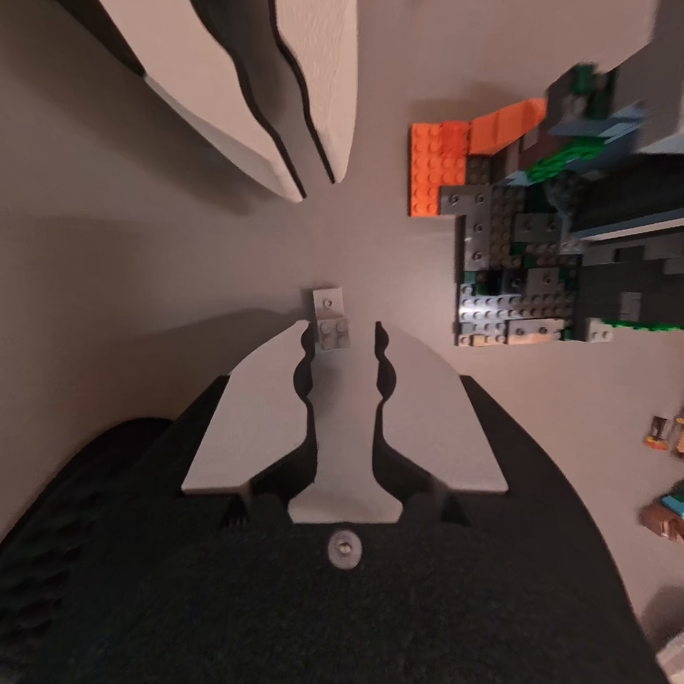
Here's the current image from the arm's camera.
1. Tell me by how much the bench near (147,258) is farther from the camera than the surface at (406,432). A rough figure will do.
Around 89 mm
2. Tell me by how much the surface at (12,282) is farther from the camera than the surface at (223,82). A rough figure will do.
Around 69 mm
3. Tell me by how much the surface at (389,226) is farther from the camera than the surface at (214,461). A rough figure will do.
Around 108 mm
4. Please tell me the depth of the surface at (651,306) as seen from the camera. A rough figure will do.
Around 150 mm
